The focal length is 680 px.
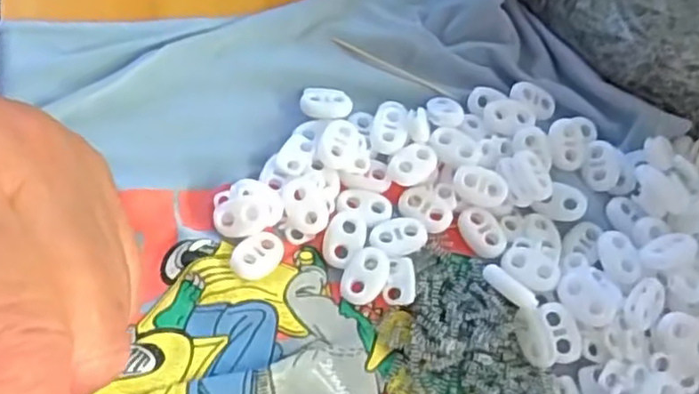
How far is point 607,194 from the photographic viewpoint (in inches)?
11.92

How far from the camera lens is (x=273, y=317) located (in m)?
0.25

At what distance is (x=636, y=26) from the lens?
0.30 metres

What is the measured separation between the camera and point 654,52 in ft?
0.99

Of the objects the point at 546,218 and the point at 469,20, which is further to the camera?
the point at 469,20

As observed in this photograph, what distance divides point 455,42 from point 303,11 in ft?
0.24

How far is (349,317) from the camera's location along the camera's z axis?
25.6 cm

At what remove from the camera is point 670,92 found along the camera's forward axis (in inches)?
12.16

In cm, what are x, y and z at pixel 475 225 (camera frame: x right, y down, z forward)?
(5.0, 1.1, 27.8)

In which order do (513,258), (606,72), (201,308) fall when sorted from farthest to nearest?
(606,72)
(513,258)
(201,308)

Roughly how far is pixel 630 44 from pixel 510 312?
131 millimetres

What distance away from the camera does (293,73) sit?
11.77 inches

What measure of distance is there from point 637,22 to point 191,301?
220 mm

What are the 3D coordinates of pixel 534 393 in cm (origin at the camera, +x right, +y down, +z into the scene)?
(6.6, 7.0, 25.3)

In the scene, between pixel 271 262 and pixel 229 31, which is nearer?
pixel 271 262

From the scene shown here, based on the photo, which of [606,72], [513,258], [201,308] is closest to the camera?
[201,308]

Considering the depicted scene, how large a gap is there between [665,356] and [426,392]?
3.54 inches

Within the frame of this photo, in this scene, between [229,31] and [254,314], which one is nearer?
[254,314]

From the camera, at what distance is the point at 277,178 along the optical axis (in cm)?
26.9

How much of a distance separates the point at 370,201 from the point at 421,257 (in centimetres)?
3.0

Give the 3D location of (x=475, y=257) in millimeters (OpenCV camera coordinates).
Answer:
(49, 24, 274)

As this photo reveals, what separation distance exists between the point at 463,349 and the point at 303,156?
9.5 cm

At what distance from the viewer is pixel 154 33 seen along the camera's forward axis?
0.29 meters
